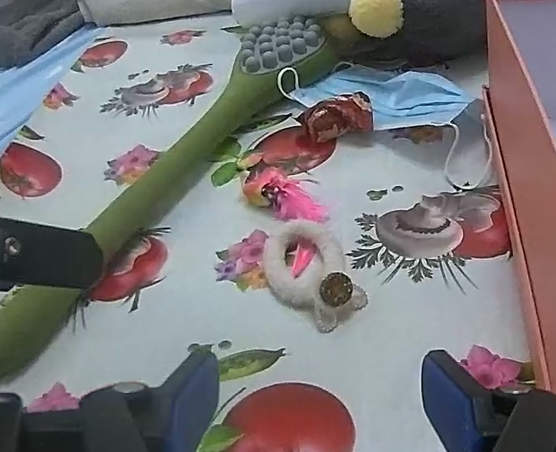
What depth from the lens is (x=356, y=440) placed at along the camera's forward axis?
28.1cm

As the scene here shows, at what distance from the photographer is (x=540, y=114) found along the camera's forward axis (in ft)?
0.811

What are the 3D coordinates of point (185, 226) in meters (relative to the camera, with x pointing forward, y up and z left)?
(0.441, 0.000, 0.069)

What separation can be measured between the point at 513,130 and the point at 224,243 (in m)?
0.209

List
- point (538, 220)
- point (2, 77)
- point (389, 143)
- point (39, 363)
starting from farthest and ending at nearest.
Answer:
point (2, 77) > point (389, 143) > point (39, 363) > point (538, 220)

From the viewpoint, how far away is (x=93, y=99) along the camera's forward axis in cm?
62.1

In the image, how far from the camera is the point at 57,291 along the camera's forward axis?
0.381 meters

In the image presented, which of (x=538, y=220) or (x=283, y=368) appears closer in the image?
(x=538, y=220)

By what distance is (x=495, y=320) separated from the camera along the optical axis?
316 mm

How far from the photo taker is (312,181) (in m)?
0.439

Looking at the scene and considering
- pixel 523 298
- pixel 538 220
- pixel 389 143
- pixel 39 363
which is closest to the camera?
pixel 538 220

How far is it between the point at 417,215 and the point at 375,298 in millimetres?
78

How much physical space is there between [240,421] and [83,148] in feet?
1.148

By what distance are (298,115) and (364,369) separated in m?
0.275

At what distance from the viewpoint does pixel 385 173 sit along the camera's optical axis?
0.437 metres

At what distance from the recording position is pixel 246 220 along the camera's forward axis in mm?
431

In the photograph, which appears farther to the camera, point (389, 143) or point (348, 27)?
point (348, 27)

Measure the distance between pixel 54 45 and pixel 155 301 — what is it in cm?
57.3

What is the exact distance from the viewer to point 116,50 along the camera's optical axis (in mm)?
713

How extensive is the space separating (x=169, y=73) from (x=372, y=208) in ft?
1.090

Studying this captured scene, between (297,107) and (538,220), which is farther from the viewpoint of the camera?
(297,107)

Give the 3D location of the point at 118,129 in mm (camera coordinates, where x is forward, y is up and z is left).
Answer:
(568, 95, 159)

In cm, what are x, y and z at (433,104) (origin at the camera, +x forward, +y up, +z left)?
(45.1, 9.7, -12.3)
